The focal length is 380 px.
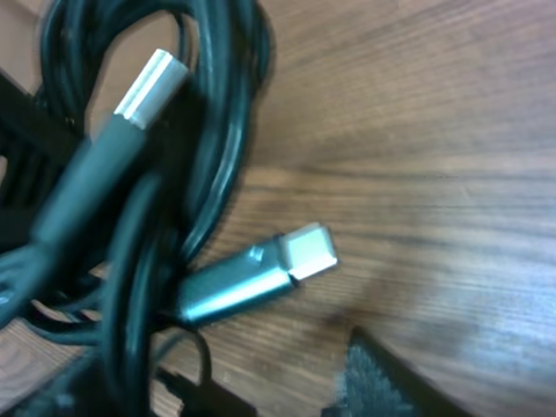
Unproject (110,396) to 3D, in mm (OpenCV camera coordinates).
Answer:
(-31, 34, 66)

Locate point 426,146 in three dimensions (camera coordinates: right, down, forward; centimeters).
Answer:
(6.9, -2.9, 18.0)

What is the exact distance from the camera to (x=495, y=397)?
0.14 metres

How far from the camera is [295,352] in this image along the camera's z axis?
0.18 meters

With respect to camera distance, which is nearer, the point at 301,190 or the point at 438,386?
the point at 438,386

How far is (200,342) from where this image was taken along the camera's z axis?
206 millimetres

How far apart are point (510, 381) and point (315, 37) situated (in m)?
0.21

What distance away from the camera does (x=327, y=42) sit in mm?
241

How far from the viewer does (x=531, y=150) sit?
0.16 metres

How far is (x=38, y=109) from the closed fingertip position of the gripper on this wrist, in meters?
0.09

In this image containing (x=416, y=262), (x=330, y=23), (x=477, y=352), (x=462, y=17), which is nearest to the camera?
(x=477, y=352)

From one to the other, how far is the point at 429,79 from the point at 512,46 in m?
0.04

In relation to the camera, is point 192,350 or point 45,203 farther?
point 192,350

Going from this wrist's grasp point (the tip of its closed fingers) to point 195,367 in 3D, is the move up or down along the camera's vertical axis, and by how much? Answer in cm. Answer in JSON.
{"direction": "down", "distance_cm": 5.5}

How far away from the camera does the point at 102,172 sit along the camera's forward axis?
3.05 inches

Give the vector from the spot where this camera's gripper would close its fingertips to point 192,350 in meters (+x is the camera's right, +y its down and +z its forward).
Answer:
(-0.041, 0.047, 0.117)

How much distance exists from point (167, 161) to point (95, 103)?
1.288ft

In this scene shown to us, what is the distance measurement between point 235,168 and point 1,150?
62 millimetres

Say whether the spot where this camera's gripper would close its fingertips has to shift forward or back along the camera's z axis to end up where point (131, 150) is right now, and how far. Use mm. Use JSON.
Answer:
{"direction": "back", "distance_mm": 17}

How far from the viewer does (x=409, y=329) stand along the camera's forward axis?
0.513 feet

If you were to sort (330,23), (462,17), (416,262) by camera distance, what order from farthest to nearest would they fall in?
(330,23) → (462,17) → (416,262)

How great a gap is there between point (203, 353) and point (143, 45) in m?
0.34

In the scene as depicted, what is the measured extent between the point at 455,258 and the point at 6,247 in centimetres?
15.5

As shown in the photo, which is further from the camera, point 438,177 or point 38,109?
point 438,177

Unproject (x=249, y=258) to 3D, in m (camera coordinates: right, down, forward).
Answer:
(-0.007, 0.012, 0.089)

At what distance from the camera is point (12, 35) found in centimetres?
70.3

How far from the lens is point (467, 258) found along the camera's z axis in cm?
15.5
